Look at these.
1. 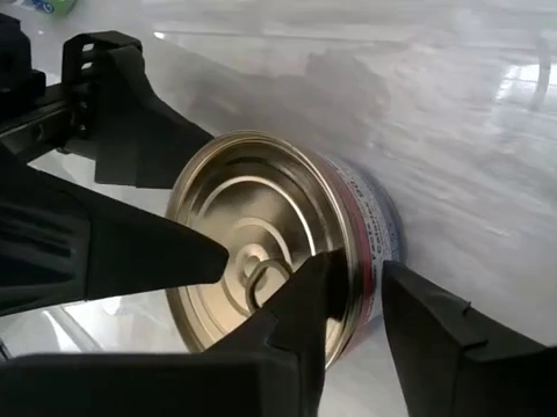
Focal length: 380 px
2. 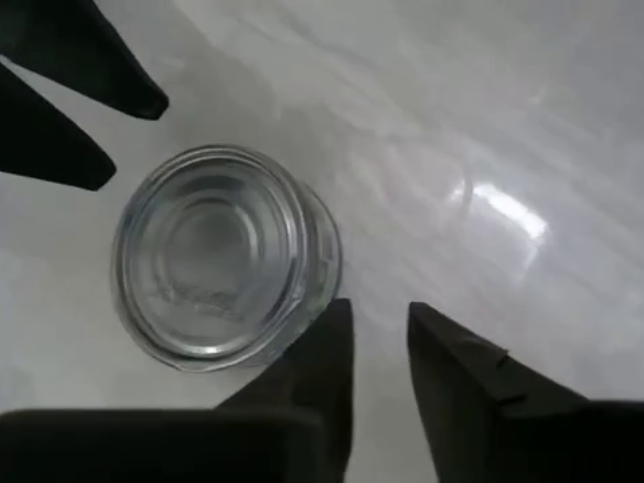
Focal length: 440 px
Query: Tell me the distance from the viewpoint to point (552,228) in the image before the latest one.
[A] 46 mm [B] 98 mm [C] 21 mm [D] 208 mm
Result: B
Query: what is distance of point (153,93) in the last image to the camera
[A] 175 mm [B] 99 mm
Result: A
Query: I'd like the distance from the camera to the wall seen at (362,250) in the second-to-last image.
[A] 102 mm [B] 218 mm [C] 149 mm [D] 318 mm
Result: A
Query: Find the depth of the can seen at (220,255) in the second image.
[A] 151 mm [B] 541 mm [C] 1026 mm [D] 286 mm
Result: A
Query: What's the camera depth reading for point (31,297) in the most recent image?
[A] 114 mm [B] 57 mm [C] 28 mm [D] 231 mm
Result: D
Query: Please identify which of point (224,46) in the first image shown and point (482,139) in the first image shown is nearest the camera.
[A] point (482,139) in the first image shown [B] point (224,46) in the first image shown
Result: A
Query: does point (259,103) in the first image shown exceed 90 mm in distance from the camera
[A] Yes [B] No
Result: A
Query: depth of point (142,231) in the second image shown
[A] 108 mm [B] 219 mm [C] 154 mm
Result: C
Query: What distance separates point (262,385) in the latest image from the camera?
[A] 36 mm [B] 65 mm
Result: B
